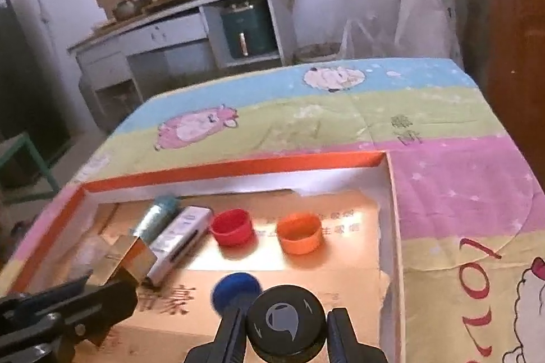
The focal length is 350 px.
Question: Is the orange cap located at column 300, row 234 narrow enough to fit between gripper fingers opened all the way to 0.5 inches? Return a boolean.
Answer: False

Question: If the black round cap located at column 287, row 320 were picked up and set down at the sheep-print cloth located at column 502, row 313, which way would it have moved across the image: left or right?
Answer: Right.

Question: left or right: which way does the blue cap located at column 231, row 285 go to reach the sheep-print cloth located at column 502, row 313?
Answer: Right.

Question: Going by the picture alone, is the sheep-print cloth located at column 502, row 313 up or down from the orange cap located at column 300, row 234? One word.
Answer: Down.

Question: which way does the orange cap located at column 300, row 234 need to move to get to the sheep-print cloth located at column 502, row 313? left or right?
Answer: Right.

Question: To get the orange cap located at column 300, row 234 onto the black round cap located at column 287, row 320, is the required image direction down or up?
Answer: Down.

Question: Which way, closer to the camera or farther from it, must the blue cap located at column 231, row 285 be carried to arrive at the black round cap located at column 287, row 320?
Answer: Closer.

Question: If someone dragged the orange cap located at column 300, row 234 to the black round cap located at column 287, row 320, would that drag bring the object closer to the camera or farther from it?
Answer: Closer.

